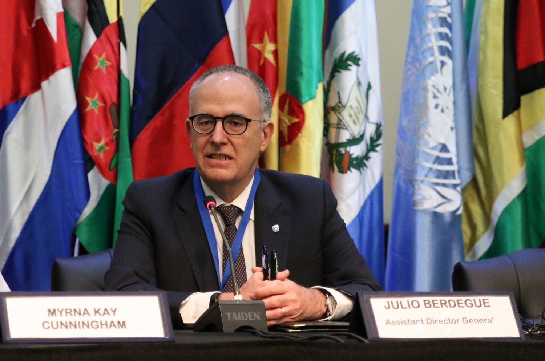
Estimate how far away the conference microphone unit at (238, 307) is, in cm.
327.7
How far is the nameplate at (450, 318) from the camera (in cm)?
307.8
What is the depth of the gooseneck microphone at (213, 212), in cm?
391.6
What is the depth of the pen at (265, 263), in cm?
392.6
